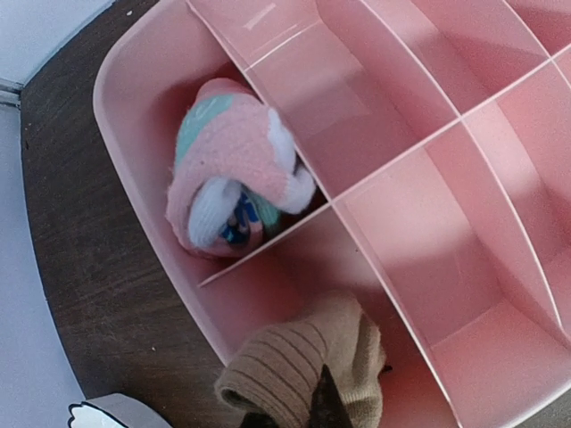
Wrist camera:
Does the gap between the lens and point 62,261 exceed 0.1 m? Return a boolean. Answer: True
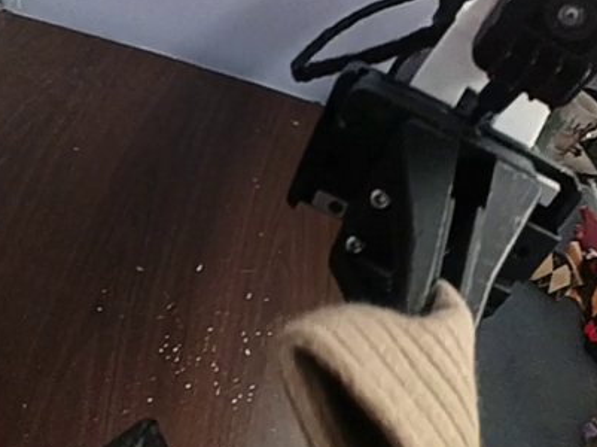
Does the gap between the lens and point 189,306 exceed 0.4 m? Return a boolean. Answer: True
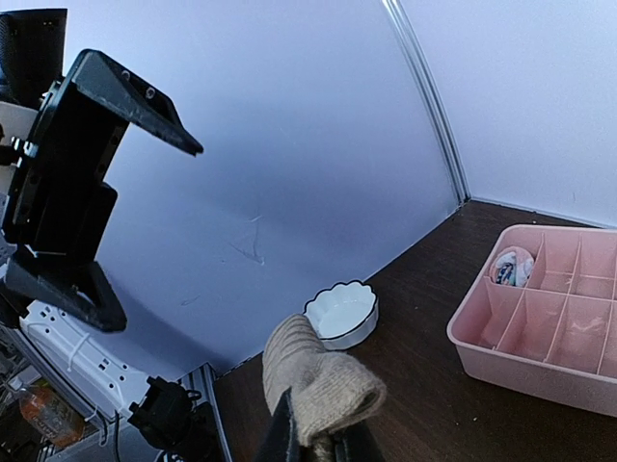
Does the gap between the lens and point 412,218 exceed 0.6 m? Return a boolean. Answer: True
